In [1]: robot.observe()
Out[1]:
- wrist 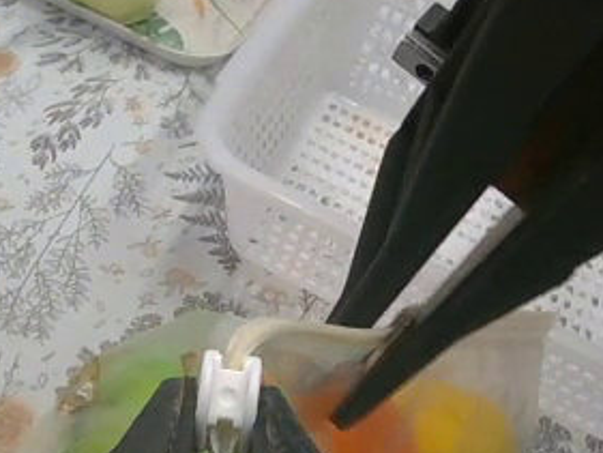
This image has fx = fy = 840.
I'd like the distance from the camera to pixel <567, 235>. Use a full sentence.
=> Seen from the camera, pixel <567, 235> lies at a depth of 16.8 centimetres.
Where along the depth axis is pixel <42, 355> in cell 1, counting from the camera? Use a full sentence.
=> The camera's distance to pixel <42, 355> in cell 1 comes out to 45.4 centimetres.
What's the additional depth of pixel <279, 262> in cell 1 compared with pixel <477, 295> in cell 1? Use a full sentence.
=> Seen from the camera, pixel <279, 262> in cell 1 lies further off than pixel <477, 295> in cell 1 by about 34.0 centimetres.
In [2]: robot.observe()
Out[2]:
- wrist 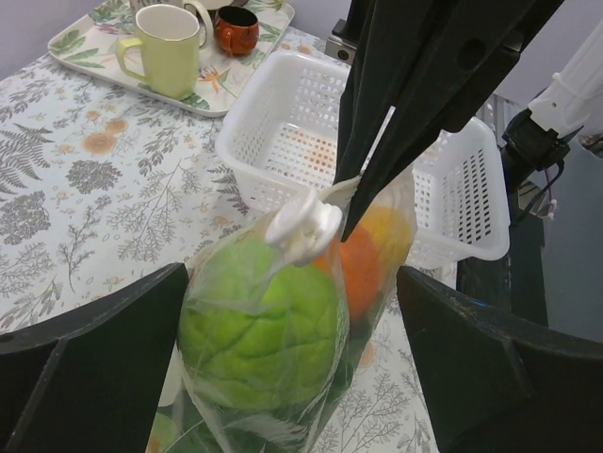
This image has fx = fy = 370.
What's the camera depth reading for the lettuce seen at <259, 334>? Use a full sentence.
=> From where the picture was taken, the lettuce seen at <259, 334> is about 11.3 centimetres away.
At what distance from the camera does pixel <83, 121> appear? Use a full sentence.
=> From where the picture was taken, pixel <83, 121> is about 51.2 centimetres away.
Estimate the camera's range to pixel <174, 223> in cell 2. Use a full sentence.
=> The camera's distance to pixel <174, 223> in cell 2 comes out to 45.2 centimetres.
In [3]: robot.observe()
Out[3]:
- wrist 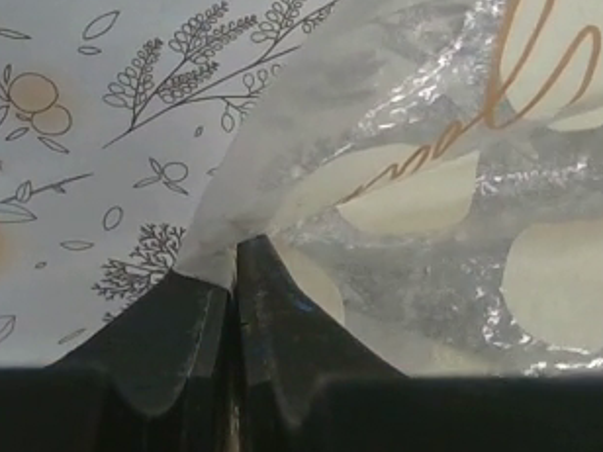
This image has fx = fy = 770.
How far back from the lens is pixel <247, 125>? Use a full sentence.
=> The estimated depth of pixel <247, 125> from the camera is 17.2 centimetres.
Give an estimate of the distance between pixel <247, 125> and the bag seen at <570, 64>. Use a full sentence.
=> Going straight from pixel <247, 125> to the bag seen at <570, 64> covers 7.5 centimetres.
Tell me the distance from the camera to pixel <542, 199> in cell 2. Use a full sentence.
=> The depth of pixel <542, 199> in cell 2 is 63.8 centimetres.
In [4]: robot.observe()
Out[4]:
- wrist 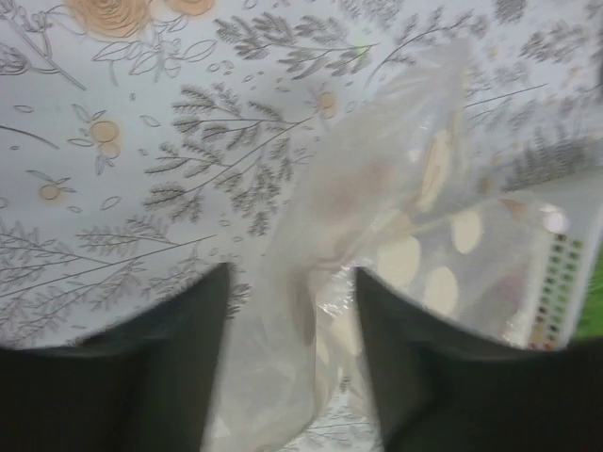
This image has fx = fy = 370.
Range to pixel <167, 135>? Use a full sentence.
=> From where the picture was taken, pixel <167, 135> is about 20.9 centimetres away.
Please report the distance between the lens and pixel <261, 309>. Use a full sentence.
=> The distance between the lens and pixel <261, 309> is 27.9 centimetres.
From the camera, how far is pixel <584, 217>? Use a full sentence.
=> The distance between the lens and pixel <584, 217> is 29.6 centimetres.
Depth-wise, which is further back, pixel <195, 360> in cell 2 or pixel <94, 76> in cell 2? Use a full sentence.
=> As for pixel <195, 360> in cell 2 and pixel <94, 76> in cell 2, the farther away is pixel <94, 76> in cell 2.
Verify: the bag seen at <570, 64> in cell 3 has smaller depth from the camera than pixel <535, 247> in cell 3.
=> yes
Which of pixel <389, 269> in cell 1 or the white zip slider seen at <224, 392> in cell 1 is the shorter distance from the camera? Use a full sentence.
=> Looking at pixel <389, 269> in cell 1 and the white zip slider seen at <224, 392> in cell 1, the camera sits closer to the white zip slider seen at <224, 392> in cell 1.
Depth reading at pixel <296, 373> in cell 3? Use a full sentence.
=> Looking through the camera, pixel <296, 373> in cell 3 is about 8.0 centimetres away.
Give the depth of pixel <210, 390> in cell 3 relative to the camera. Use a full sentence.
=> The camera sees pixel <210, 390> in cell 3 at a depth of 7.2 centimetres.
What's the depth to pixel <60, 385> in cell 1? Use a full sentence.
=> The z-distance from the camera to pixel <60, 385> in cell 1 is 44.5 centimetres.
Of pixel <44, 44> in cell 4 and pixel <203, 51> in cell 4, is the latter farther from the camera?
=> yes
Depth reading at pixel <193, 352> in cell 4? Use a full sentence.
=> Looking through the camera, pixel <193, 352> in cell 4 is about 10.0 centimetres away.
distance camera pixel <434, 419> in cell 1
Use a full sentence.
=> The camera's distance to pixel <434, 419> in cell 1 comes out to 21.4 centimetres.
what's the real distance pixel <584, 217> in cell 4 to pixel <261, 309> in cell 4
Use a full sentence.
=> The real-world distance between pixel <584, 217> in cell 4 and pixel <261, 309> in cell 4 is approximately 27.0 centimetres.
